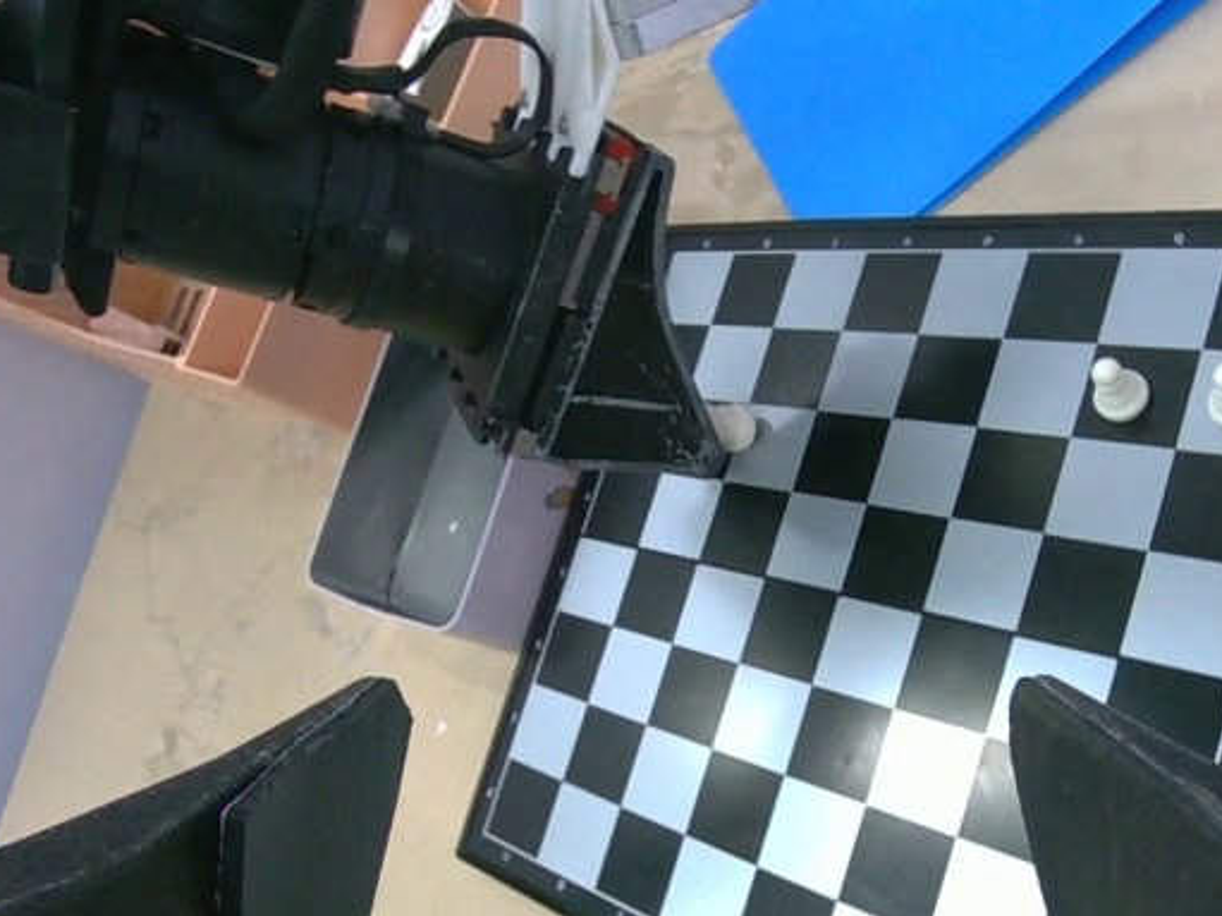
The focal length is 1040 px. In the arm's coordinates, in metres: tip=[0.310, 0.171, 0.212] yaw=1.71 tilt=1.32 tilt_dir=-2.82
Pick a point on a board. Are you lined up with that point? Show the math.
Board: at (749, 802)
Spot straight below the gripper: (1086, 832)
Gap right in the image ≈ -0.111 m
Gap up in the image ≈ 0.019 m
Image right, in the arm's axes = (cos(yaw), sin(yaw)) = (cos(1.71), sin(1.71)) = (-0.139, 0.990)
Image up, in the arm's axes = (-sin(yaw), cos(yaw)) = (-0.990, -0.139)
Move = gap right × image right + gap up × image up = -0.111 × (-0.139, 0.990) + 0.019 × (-0.990, -0.139) = (-0.003, -0.113) m
New position = tip + move = (0.310, 0.171) + (-0.003, -0.113) = (0.307, 0.058) m
Distance to move = √((-0.003)² + (-0.113)²) = 0.113 m
Lined up (within 0.02 m)? 0.113 ≥ 0.02, so no
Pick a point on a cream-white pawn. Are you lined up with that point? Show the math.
Cream-white pawn: at (1122, 395)
Spot straight below the gripper: (1086, 832)
Gap right in the image ≈ 0.030 m
Gap up in the image ≈ 0.125 m
Image right, in the arm's axes = (cos(yaw), sin(yaw)) = (cos(1.71), sin(1.71)) = (-0.139, 0.990)
Image up, in the arm's axes = (-sin(yaw), cos(yaw)) = (-0.990, -0.139)
Move = gap right × image right + gap up × image up = 0.030 × (-0.139, 0.990) + 0.125 × (-0.990, -0.139) = (-0.128, 0.012) m
New position = tip + move = (0.310, 0.171) + (-0.128, 0.012) = (0.182, 0.183) m
Distance to move = √((-0.128)² + 0.012²) = 0.129 m
Lined up (within 0.02 m)? 0.129 ≥ 0.02, so no
